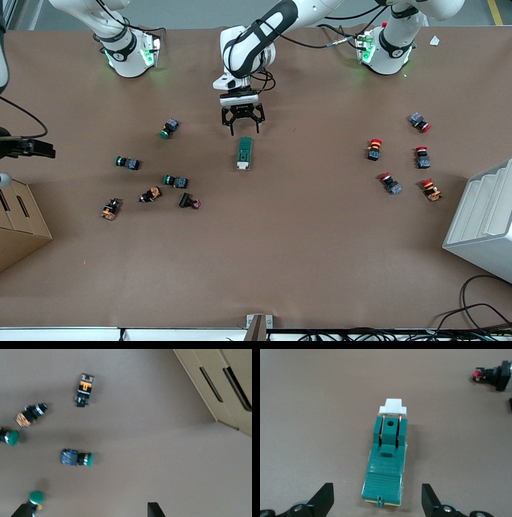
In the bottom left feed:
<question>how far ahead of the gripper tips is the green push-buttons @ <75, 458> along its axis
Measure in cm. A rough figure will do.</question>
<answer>~33 cm</answer>
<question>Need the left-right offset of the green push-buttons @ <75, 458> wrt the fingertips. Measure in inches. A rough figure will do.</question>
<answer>left 2 in</answer>
